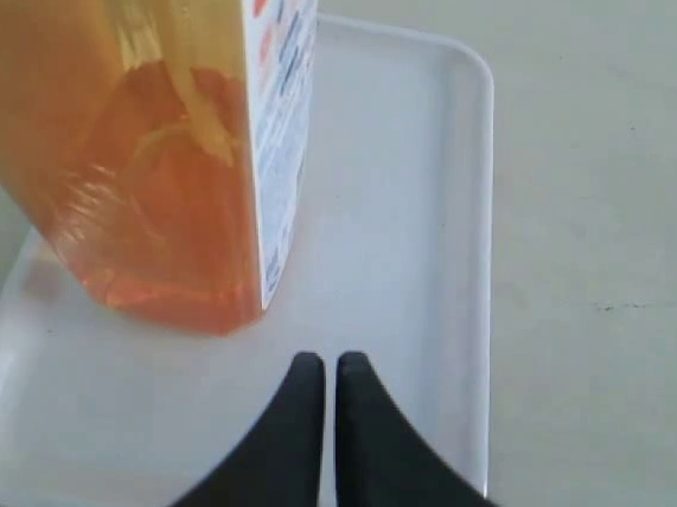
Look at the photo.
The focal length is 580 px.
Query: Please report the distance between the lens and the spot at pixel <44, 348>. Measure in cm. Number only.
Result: 23.4
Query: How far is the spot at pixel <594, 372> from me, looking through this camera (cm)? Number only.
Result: 25.0
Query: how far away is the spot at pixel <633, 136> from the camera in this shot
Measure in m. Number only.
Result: 0.315
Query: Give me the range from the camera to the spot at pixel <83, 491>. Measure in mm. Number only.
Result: 212
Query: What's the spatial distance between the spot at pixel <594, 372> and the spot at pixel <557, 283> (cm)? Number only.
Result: 4.2
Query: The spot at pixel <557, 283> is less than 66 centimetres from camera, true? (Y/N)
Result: Y
